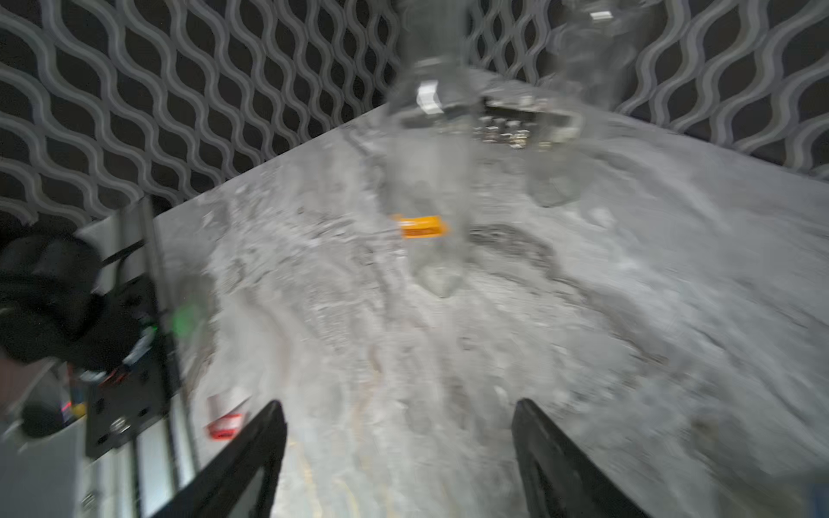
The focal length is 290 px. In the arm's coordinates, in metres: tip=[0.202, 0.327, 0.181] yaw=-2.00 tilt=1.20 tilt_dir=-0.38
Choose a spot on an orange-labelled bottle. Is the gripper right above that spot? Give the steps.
Orange-labelled bottle: pixel (426, 156)
Going straight down, the gripper lands at: (429, 485)
Error right in the image ≈ 0.015 m
Error up in the image ≈ 0.152 m
Image right, in the arm's axes = (cos(yaw), sin(yaw)) = (cos(-2.00), sin(-2.00)) = (-0.416, -0.909)
Image up, in the arm's axes = (-sin(yaw), cos(yaw)) = (0.909, -0.416)
Move = error right · image right + error up · image up = 0.015 · (-0.416, -0.909) + 0.152 · (0.909, -0.416) = (0.132, -0.077) m
New position = tip + move = (0.202, 0.327) + (0.132, -0.077) = (0.334, 0.250) m
Length of the move = √(0.132² + (-0.077)²) = 0.153 m
Lined up (within 0.02 m)? 0.153 ≥ 0.02, so no
